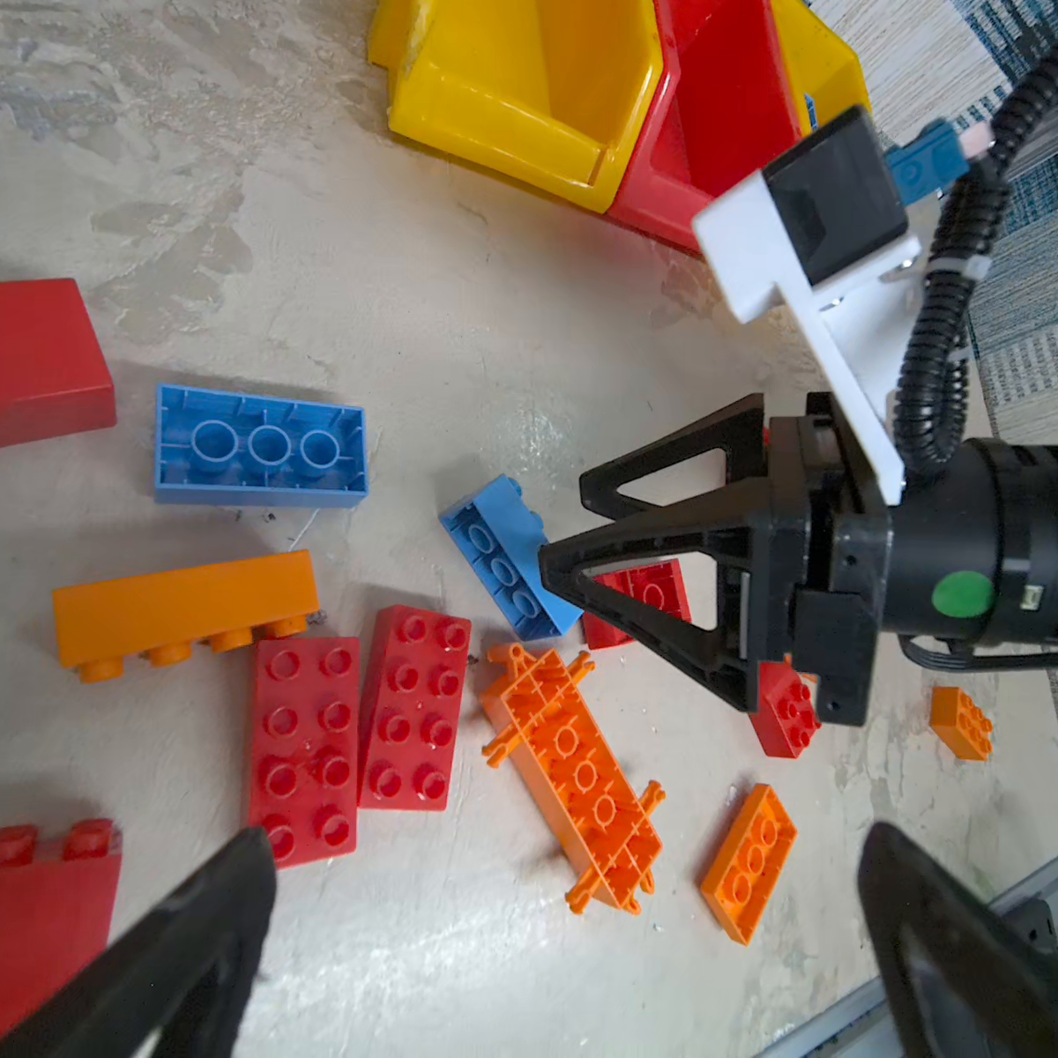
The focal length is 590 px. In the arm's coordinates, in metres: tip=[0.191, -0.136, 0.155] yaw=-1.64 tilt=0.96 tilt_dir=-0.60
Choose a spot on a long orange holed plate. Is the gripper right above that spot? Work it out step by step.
Long orange holed plate: pixel (581, 779)
Where the gripper would land: (346, 786)
Offset right in the image ≈ 0.094 m
Offset up in the image ≈ -0.003 m
Image right, in the arm's axes = (cos(yaw), sin(yaw)) = (cos(-1.64), sin(-1.64)) = (-0.069, -0.998)
Image up, in the arm's axes = (-sin(yaw), cos(yaw)) = (0.998, -0.069)
Move = offset right × image right + offset up × image up = 0.094 × (-0.069, -0.998) + (-0.003) × (0.998, -0.069) = (-0.009, -0.094) m
Target = tip + move = (0.191, -0.136) + (-0.009, -0.094) = (0.182, -0.230) m
Distance to move = √((-0.009)² + (-0.094)²) = 0.094 m
Lined up (within 0.02 m)? 0.094 ≥ 0.02, so no
